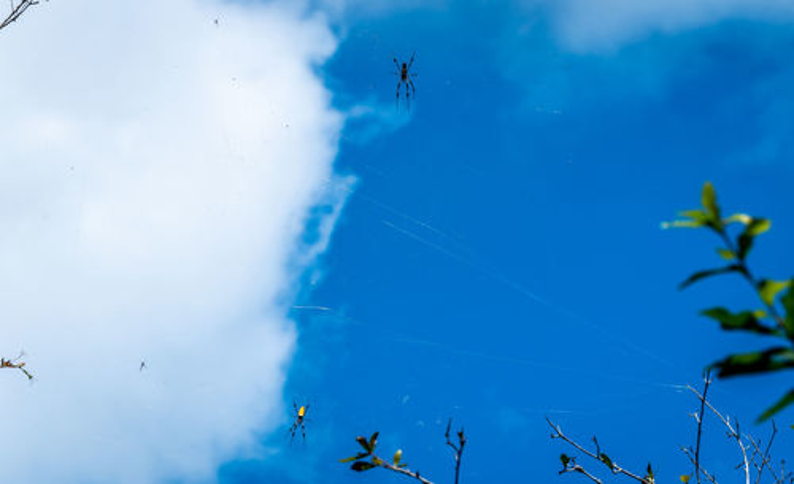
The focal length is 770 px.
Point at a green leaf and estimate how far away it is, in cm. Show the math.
Position in the image: (739, 321)
Edge pixels: (701, 311), (778, 332)
Size in the image = √((778 − 701)² + (332 − 311)²) = 80 px
Actual size ≈ 5.0 cm
Distance = focal length × actual size / size in the image = 770 × 5.0 / 80 = 48.1 cm
